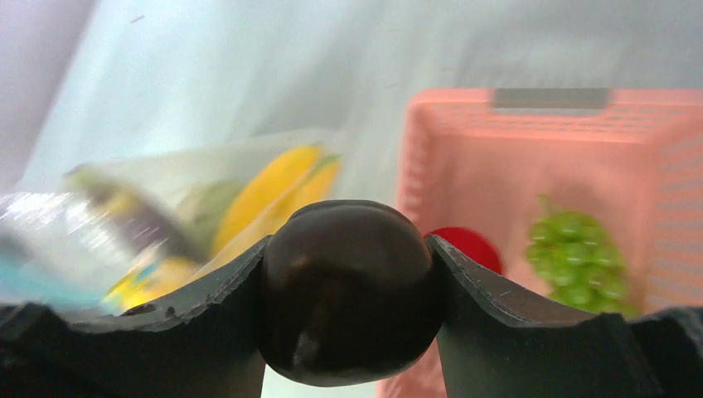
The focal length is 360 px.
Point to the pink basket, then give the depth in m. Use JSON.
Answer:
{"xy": [530, 132], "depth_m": 0.329}

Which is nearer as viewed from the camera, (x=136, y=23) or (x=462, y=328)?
(x=462, y=328)

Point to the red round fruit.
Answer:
(468, 246)

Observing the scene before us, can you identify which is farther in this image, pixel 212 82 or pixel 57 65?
pixel 57 65

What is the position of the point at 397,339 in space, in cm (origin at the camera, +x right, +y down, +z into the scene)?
(1.2, 3.9, 10.1)

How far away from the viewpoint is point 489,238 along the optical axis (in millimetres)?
339

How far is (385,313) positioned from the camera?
9.9 centimetres

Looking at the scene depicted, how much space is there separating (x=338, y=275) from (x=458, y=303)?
3.5 centimetres

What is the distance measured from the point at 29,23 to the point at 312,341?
0.666 m

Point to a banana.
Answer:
(273, 195)

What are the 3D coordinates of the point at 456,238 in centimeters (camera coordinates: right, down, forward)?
(8.4, 3.1, 29.4)

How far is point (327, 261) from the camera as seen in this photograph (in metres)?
0.099

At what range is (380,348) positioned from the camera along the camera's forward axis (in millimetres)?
100

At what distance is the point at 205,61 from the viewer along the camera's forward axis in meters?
0.457

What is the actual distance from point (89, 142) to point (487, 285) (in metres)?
0.597

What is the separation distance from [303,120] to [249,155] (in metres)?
0.080

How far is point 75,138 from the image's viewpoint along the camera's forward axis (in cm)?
51.6

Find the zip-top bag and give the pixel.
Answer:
(167, 186)

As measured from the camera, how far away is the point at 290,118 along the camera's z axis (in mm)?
415

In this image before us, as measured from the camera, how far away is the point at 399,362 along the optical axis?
0.339ft
